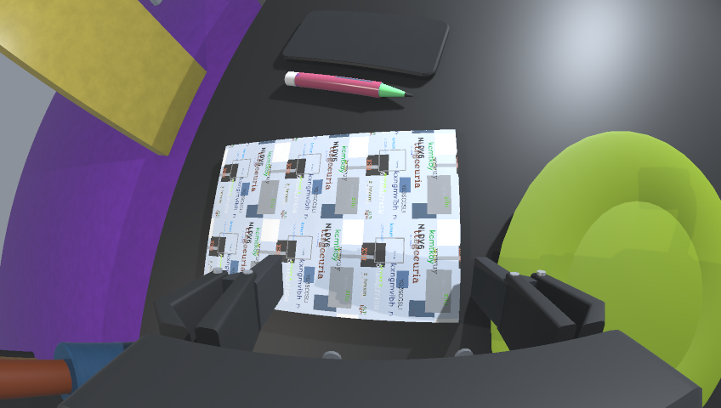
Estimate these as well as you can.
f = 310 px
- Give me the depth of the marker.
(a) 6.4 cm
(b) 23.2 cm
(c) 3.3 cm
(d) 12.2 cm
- b
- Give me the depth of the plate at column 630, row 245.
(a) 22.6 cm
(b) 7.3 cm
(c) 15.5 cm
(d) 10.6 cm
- c
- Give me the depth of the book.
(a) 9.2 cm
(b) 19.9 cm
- b
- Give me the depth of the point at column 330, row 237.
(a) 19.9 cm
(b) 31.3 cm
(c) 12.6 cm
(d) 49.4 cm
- a
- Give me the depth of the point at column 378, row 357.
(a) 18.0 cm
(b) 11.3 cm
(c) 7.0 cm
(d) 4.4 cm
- a
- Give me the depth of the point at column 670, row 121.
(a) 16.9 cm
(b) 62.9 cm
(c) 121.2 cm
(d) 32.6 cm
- a
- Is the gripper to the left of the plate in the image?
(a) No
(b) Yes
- b
